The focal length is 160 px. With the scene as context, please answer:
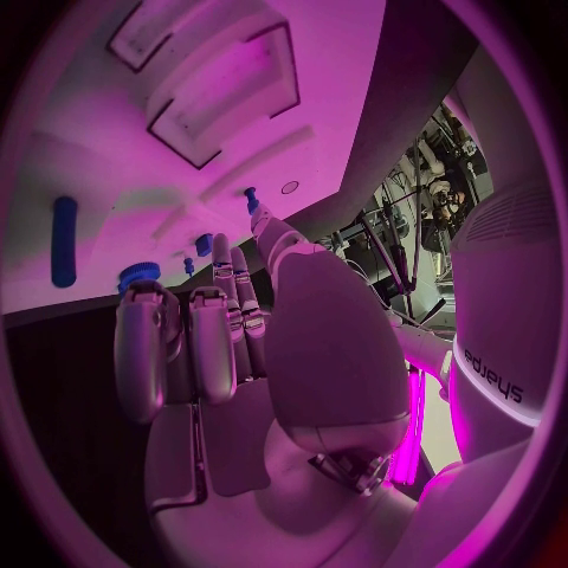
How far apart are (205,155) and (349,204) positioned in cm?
37.2

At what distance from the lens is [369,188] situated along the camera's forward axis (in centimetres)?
30.6

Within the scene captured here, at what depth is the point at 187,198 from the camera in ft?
0.39

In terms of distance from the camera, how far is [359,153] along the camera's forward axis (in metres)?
0.17

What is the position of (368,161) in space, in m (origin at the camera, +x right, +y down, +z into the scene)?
(0.134, -0.147, 0.192)

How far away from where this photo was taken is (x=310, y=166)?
0.16 m

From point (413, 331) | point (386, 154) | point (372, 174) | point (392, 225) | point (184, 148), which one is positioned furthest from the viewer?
point (392, 225)

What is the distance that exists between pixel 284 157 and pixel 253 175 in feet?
0.10

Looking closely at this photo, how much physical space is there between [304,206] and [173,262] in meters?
0.23

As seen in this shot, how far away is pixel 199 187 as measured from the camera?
11.6cm

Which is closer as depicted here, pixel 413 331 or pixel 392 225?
pixel 413 331

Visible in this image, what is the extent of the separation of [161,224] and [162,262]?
90 millimetres

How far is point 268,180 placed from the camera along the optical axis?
0.14 meters

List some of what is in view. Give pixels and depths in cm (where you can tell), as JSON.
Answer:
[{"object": "blue rod", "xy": [63, 241]}, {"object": "blue knob", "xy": [142, 275]}, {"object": "small blue peg", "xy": [251, 194], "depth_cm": 14.5}]

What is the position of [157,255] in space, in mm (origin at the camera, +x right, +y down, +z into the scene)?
(-159, -30, 171)

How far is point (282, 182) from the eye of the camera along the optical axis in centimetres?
15.9

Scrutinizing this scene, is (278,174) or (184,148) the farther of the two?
(278,174)

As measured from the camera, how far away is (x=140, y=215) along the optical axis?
101 mm
